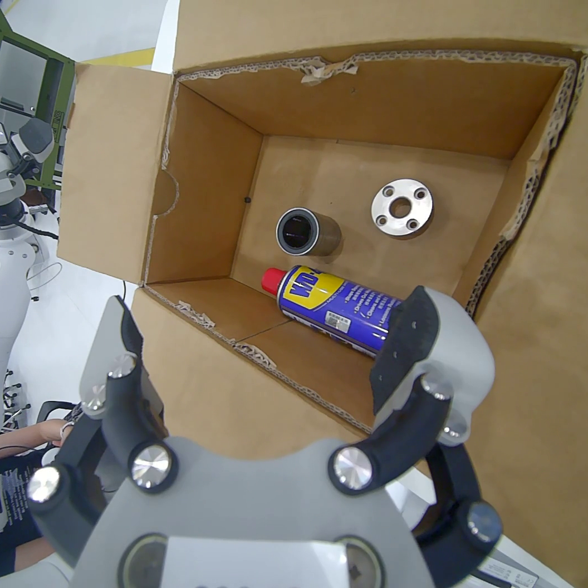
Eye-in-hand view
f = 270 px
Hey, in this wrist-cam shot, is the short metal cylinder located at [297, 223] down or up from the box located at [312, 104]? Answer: down
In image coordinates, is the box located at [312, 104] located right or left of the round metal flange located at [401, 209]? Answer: left
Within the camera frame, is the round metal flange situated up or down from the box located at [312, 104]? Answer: down
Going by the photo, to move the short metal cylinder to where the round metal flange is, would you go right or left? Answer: right
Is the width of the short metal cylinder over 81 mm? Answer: no
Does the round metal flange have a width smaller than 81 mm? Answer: yes
